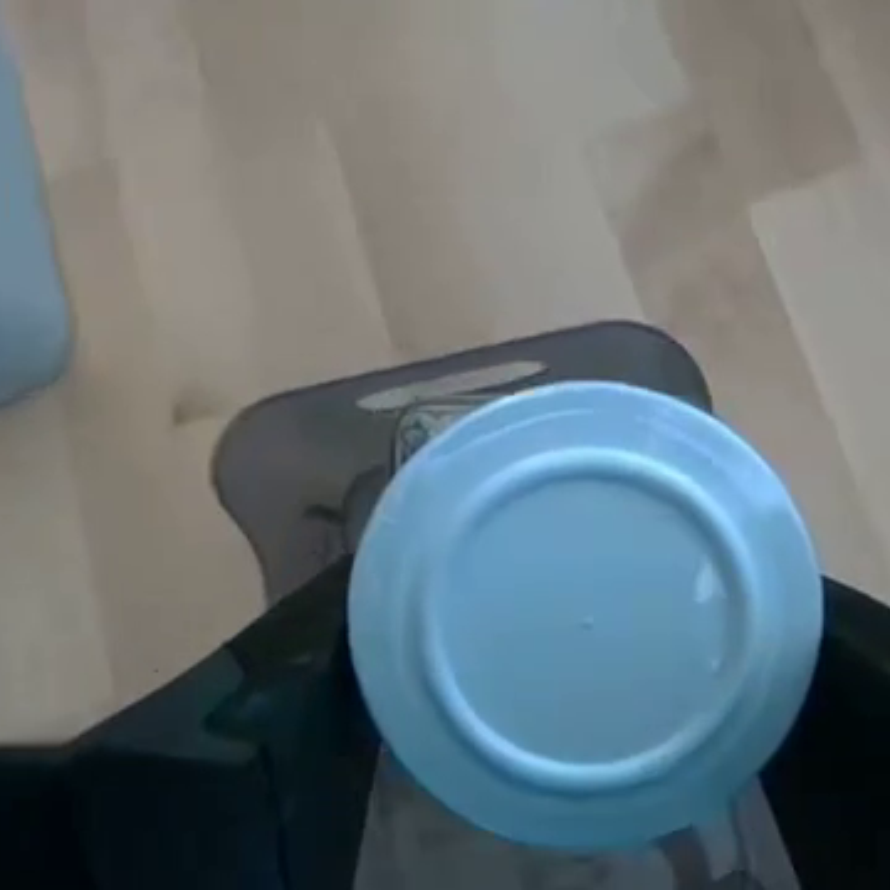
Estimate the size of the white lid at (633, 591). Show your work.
Real size ≈ 4.5 cm
Endpoints: (376, 721), (793, 512)
Size in the image = sqrt((793 - 376)^2 + (721 - 512)^2) = 466 px
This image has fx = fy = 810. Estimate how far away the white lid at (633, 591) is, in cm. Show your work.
Distance from the camera = focal length * real size / size in the image = 810 * 4.5 / 466 = 7.8 cm
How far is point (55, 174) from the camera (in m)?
0.357
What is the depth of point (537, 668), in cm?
7.6
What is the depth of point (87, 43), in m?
0.366
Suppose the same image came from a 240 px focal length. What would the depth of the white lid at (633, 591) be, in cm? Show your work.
Distance from the camera = focal length * real size / size in the image = 240 * 4.5 / 466 = 2.3 cm
